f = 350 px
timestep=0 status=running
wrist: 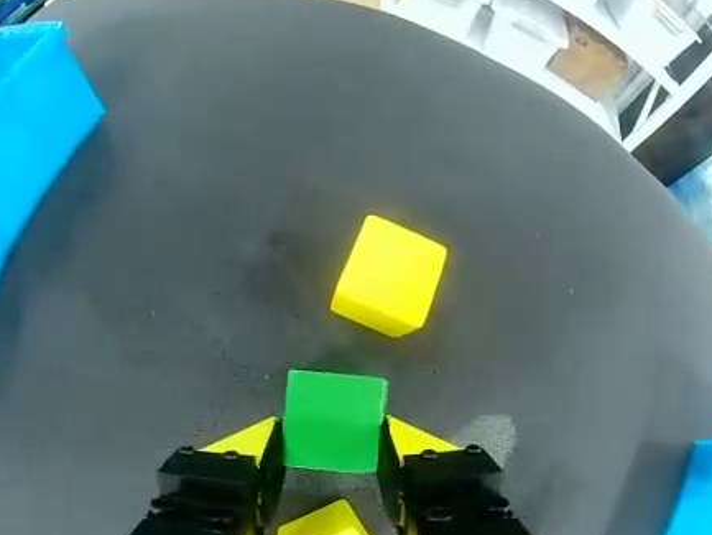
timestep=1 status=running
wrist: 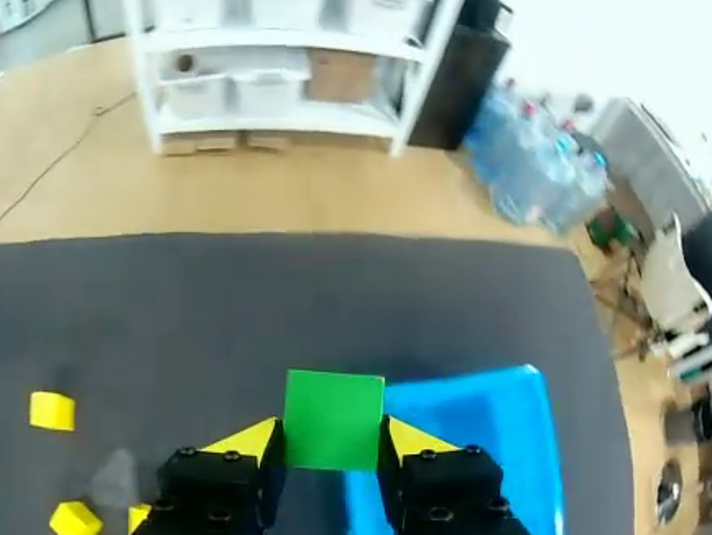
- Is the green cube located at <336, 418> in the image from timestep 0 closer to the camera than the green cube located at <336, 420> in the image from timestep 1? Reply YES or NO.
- YES.
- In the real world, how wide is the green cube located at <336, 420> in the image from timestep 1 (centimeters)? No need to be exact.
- 3 cm.
